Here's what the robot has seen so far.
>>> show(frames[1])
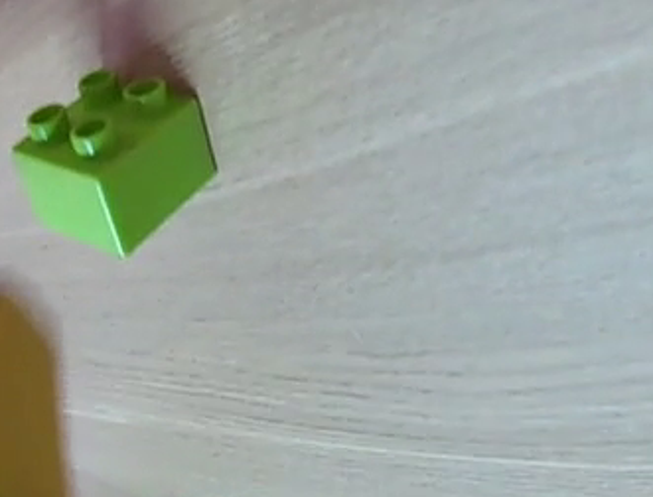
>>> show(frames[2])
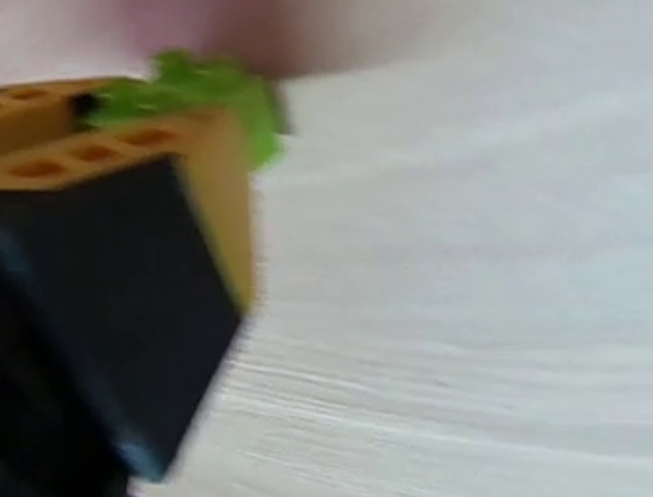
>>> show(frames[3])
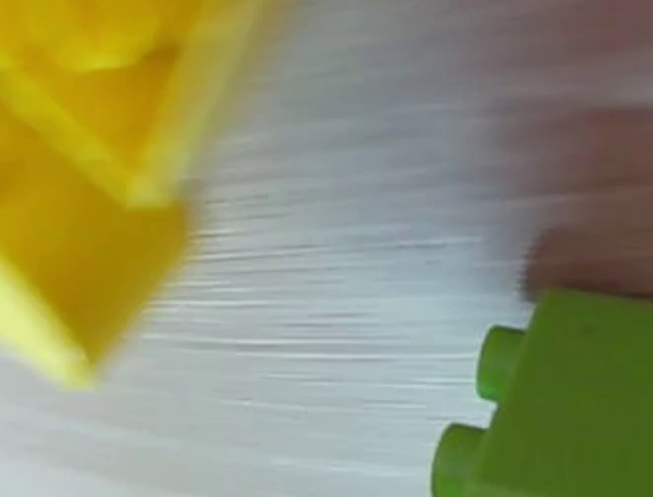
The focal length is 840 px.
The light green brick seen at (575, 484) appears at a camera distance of 7 cm.
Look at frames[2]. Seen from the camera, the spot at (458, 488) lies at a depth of 23 cm.
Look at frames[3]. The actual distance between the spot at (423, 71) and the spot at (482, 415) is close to 5 cm.
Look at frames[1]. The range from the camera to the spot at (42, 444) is 12 cm.
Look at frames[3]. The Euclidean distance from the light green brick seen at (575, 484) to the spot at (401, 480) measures 7 cm.
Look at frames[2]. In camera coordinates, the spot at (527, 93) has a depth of 14 cm.
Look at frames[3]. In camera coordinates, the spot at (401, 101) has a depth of 9 cm.
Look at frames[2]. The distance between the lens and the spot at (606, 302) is 16 cm.
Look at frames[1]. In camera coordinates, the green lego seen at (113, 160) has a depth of 15 cm.
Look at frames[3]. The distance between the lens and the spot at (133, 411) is 17 cm.
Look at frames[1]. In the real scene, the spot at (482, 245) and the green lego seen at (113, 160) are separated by 7 cm, point to point.
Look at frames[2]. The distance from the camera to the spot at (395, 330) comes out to 20 cm.
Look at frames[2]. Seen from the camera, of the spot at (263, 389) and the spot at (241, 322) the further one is the spot at (263, 389).
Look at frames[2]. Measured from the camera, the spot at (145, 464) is 14 cm away.
